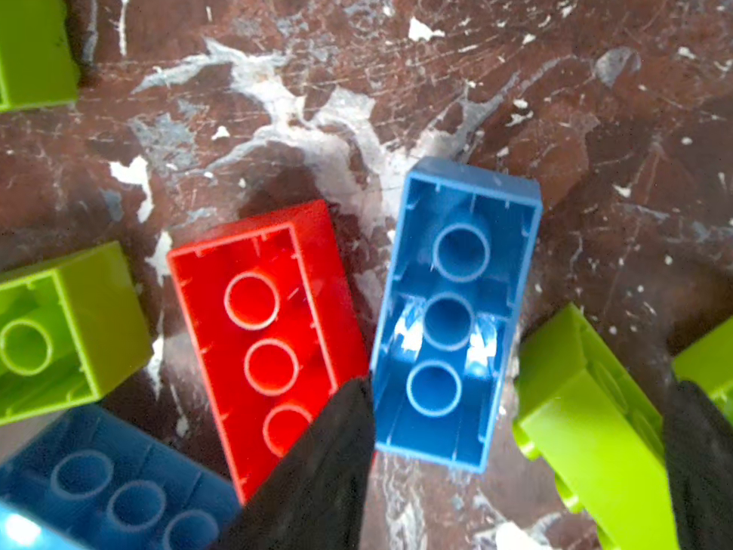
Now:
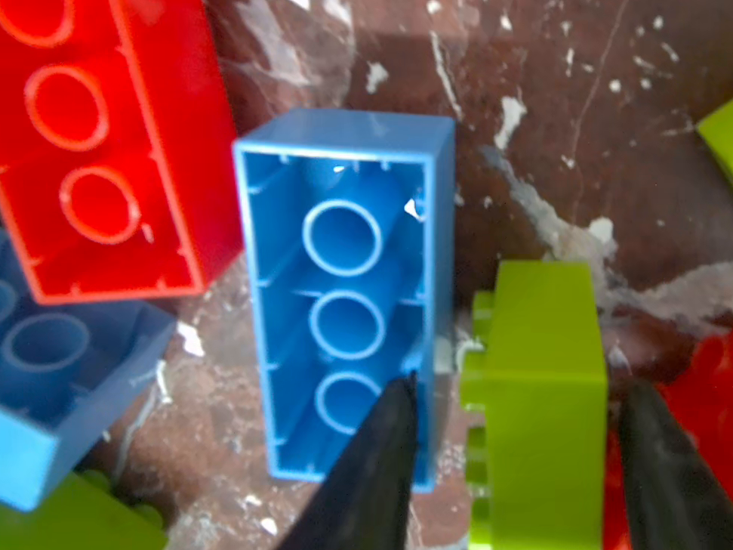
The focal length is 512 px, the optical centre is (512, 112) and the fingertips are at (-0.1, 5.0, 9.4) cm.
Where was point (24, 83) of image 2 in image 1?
[244, 354]
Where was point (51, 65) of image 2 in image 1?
[262, 339]
